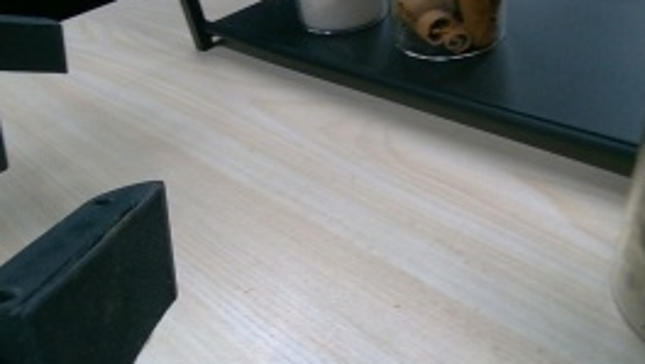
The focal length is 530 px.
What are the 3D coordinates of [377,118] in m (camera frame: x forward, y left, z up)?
(0.261, -0.027, 0.031)

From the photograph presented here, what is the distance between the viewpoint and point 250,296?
0.183 metres

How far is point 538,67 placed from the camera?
25.0 centimetres

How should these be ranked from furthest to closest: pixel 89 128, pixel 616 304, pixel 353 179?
pixel 89 128 → pixel 353 179 → pixel 616 304

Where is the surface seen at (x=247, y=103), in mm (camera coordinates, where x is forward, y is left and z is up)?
(292, 40, 43)

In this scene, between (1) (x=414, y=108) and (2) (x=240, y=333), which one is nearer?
(2) (x=240, y=333)

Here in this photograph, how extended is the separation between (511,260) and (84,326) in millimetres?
141

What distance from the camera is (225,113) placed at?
288 millimetres

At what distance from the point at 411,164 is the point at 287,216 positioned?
0.190 feet

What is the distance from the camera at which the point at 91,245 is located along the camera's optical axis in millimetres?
72

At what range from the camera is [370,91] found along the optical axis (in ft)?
0.907

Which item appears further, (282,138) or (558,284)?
(282,138)

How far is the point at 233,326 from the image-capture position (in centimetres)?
17.4

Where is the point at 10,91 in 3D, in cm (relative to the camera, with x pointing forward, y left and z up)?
(35.8, 20.1, 5.9)

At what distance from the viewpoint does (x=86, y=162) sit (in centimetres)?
27.1

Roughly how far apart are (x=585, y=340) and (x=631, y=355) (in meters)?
0.012

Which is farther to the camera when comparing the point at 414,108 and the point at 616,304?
the point at 414,108

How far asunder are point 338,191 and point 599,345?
11.1 centimetres

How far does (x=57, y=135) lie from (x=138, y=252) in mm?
250

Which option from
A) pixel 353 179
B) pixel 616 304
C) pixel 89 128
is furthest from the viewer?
pixel 89 128

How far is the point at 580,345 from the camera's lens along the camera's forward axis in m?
0.146

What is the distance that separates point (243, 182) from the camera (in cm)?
23.6

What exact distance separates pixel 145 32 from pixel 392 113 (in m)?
0.240
